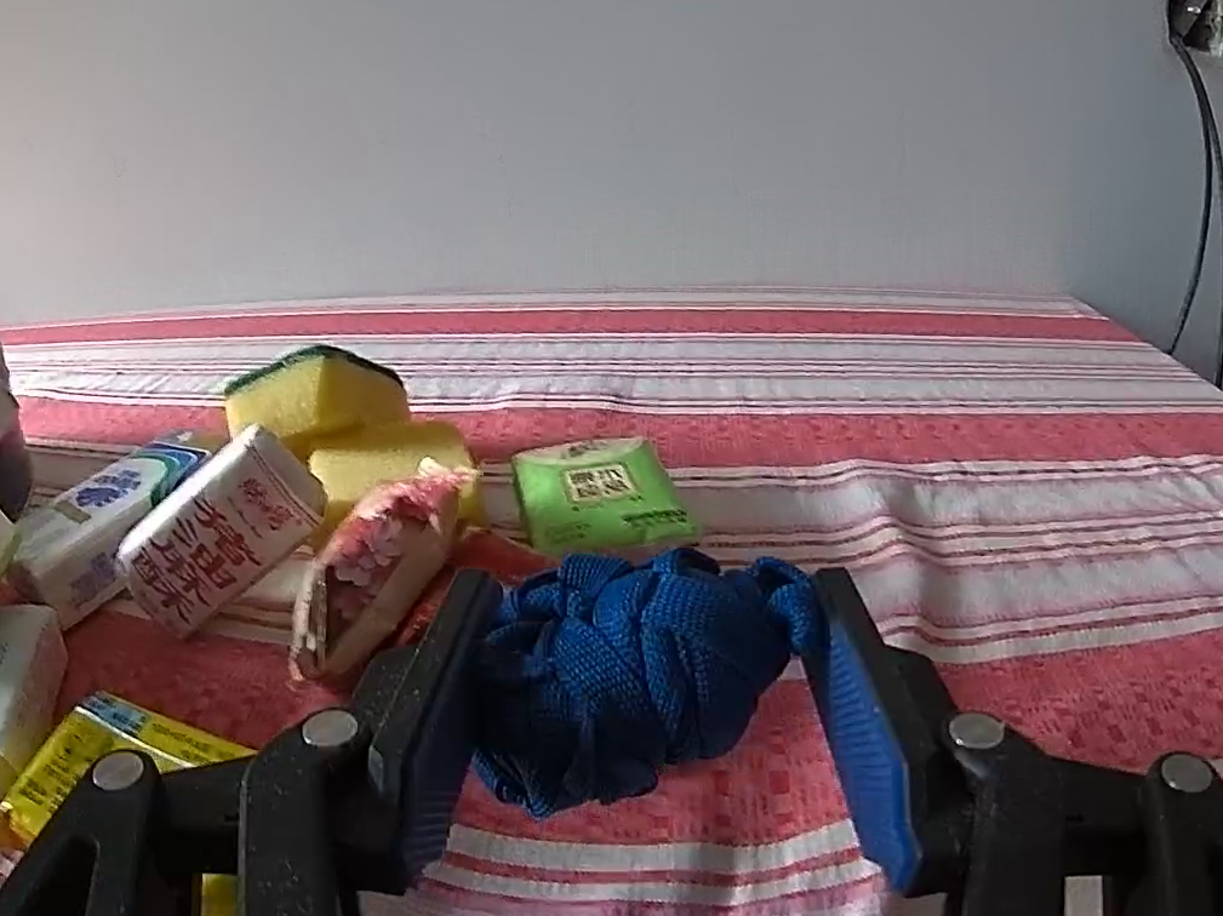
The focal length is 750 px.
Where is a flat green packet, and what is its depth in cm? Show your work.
Position in the image: (598, 492)
Opposite edges: (517, 504), (673, 489)
Apparent size = sqrt((673 - 517)^2 + (504 - 489)^2) = 157 px
True size ≈ 4.8 cm
Distance from the camera = focal length * true size / apparent size = 750 * 4.8 / 157 = 22.9 cm
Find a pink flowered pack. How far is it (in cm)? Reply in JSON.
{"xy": [379, 565], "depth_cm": 16.3}
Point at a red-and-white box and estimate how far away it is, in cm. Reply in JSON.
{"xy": [222, 528], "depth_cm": 18.0}
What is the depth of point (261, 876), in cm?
4.8
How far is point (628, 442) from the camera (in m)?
0.255
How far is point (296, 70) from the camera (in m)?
0.481
